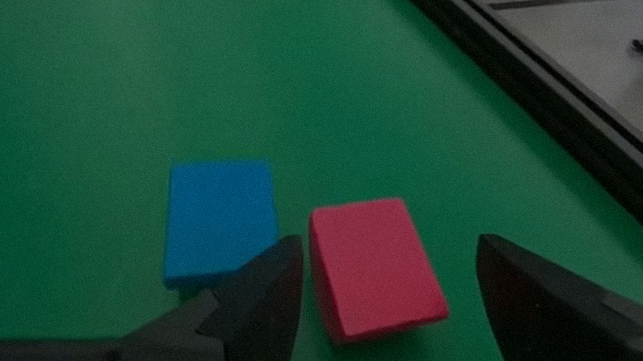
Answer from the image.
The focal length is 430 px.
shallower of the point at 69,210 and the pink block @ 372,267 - the pink block @ 372,267
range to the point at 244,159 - 16.6 cm
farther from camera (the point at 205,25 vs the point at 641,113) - the point at 641,113
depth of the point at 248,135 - 17.5 cm
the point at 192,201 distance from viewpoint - 12.4 cm
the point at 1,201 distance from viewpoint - 14.5 cm
